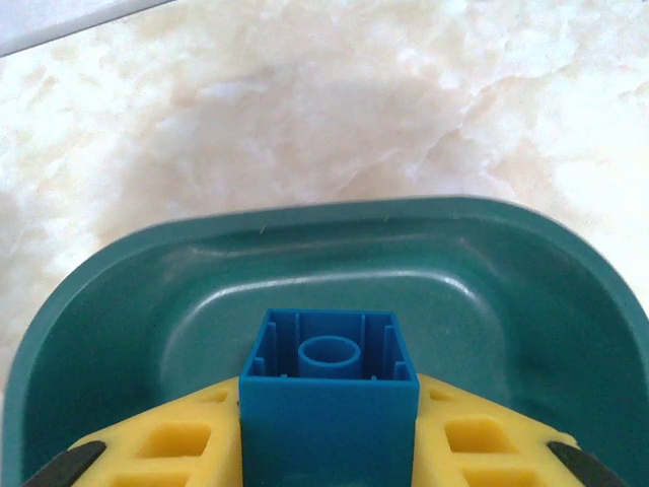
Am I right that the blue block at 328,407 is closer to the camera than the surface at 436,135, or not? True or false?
True.

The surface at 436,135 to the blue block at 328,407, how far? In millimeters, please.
I get 137 millimeters.

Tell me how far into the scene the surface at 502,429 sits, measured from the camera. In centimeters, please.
Roughly 6.6 centimeters from the viewpoint.

